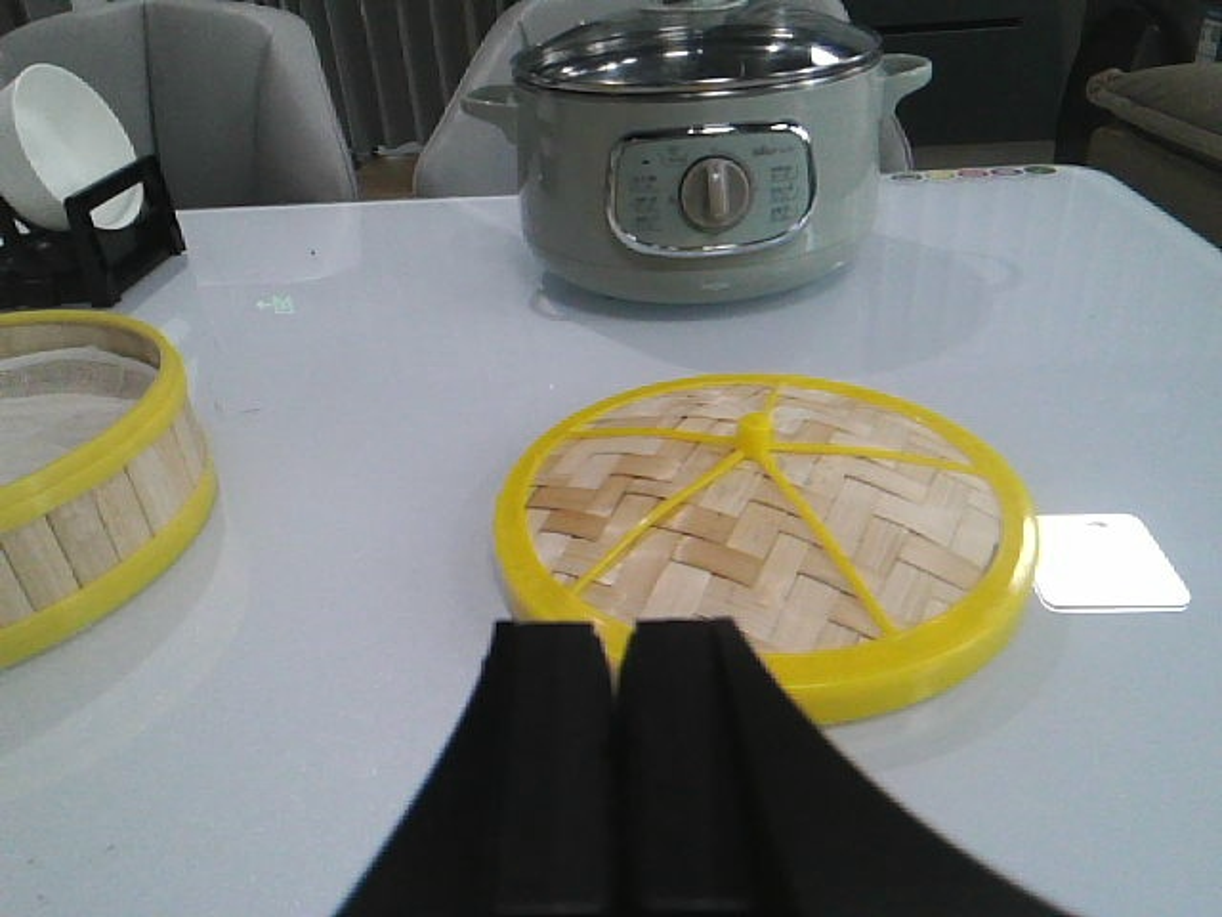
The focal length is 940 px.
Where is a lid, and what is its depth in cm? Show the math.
Position in the image: (825, 514)
Opposite edges: (520, 463), (1021, 605)
Apparent size = √((1021 - 520)² + (605 - 463)²) = 521 px
Real size ≈ 20.9 cm
Depth = focal length · real size / apparent size = 940 · 20.9 / 521 = 37.7 cm
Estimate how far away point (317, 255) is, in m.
0.749
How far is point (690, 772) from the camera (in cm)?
8.6
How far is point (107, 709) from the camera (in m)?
0.339
